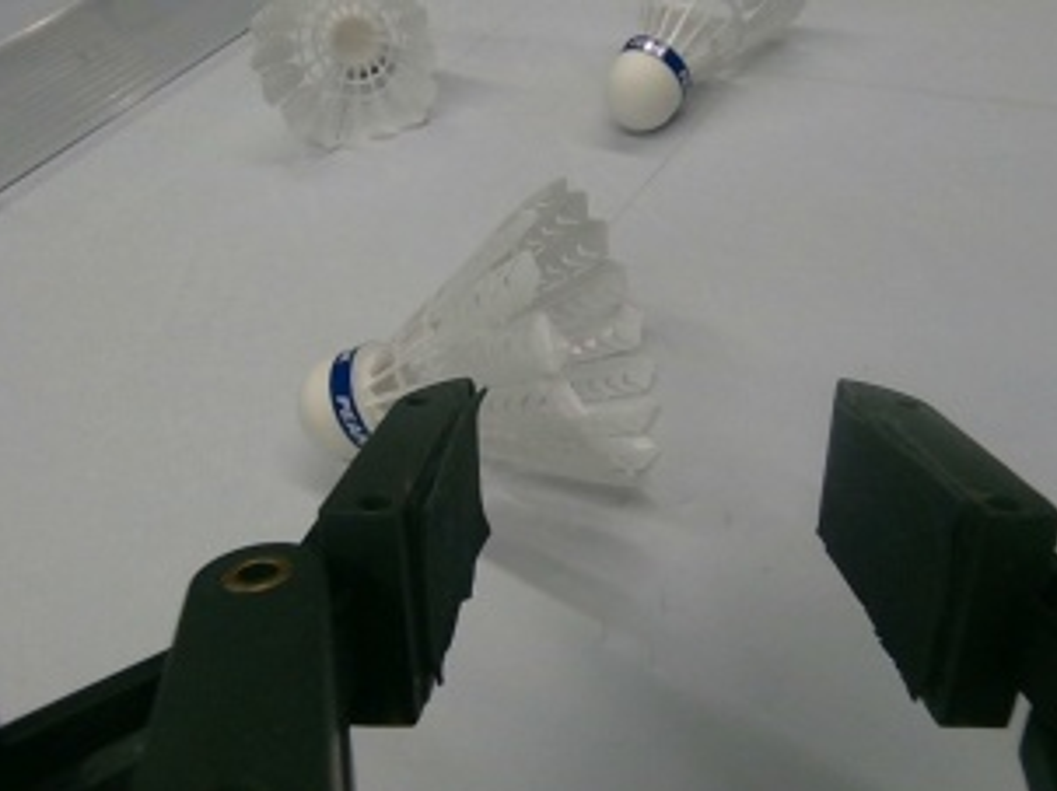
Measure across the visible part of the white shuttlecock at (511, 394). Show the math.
Real size: about 4.6 cm
Opposite edges: (435, 299), (577, 477)
Size in pixels = sqrt((577 - 435)^2 + (477 - 299)^2) = 228 px
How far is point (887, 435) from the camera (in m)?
0.087
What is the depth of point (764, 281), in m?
0.202
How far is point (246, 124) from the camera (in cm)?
31.0
